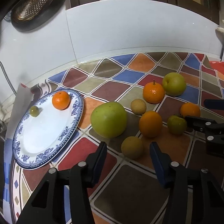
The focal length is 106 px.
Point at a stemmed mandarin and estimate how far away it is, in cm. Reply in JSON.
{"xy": [153, 92], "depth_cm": 17.4}
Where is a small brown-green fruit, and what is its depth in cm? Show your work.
Position in the image: (132, 147)
Edges: (128, 158), (137, 136)
Size in the image = sqrt((137 - 128)^2 + (158 - 136)^2) = 24 px
Physical size ≈ 2.7 cm
Depth = focal length * physical size / size in the image = 106 * 2.7 / 24 = 11.9 cm
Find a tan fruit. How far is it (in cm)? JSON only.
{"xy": [138, 106], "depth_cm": 16.5}
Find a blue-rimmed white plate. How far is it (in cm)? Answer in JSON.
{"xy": [77, 110], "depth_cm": 18.1}
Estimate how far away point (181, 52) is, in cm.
30.9
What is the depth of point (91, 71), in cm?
29.2
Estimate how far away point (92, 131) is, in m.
0.161
